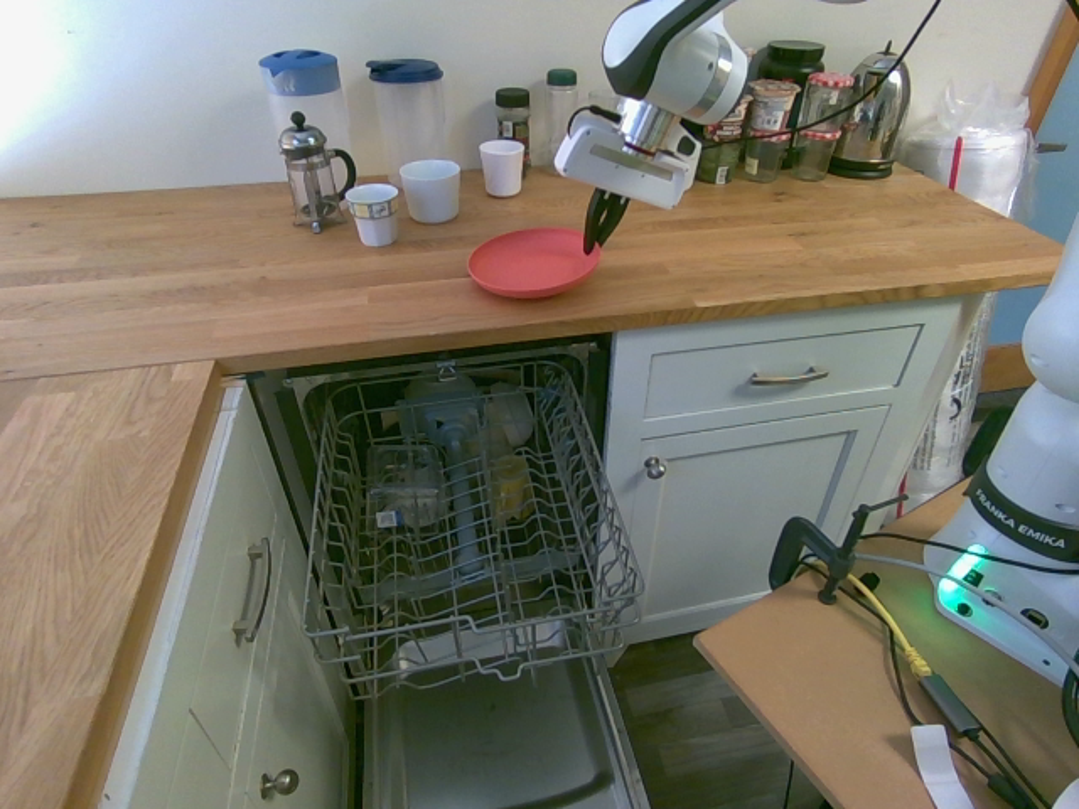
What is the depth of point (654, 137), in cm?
87.0
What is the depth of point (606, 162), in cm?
89.8
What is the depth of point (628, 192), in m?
0.936
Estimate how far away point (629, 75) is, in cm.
73.1
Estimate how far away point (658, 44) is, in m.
0.701
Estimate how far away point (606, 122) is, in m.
0.879
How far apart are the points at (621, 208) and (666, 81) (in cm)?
22.9
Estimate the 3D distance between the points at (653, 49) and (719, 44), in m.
0.097
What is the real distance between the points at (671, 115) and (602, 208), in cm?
15.2
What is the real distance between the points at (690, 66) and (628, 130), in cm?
14.5
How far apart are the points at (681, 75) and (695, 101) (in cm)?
4.1
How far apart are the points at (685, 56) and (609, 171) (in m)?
0.200
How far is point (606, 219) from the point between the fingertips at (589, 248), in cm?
5.1
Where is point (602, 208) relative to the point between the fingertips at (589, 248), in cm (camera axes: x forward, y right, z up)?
-4.7, 1.6, 4.7
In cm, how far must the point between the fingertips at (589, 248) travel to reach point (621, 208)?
7.6
